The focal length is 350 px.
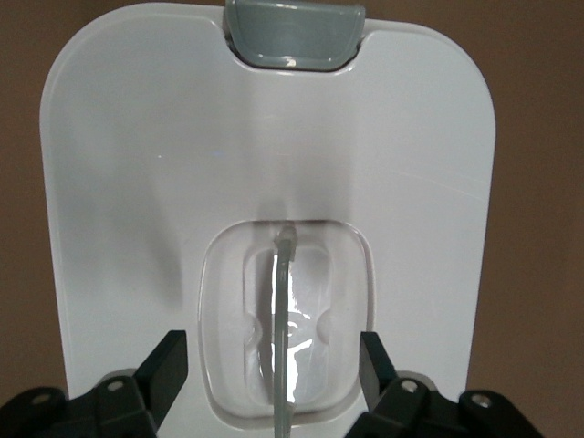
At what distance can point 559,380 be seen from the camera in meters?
0.420

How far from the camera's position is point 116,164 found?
0.167 metres

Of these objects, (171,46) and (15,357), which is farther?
(15,357)

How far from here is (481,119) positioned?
188mm

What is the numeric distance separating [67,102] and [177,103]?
4.8cm

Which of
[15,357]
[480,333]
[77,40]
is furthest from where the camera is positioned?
[480,333]

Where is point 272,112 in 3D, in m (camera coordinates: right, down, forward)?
(-0.011, -0.054, 0.172)

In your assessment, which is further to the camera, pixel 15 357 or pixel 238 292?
pixel 15 357

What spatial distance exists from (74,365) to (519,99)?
42.3 cm

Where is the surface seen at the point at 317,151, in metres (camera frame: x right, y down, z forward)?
(0.011, -0.036, 0.180)

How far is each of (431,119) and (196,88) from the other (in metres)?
0.119

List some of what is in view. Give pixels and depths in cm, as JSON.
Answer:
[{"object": "thin upright handle bar", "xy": [283, 328], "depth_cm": 20.1}]

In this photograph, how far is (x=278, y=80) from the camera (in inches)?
6.61

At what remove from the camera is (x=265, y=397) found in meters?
0.210

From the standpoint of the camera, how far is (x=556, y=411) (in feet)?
1.408

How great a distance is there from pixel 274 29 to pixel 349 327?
0.535 ft

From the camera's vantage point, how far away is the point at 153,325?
187mm

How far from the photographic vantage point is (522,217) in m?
0.370
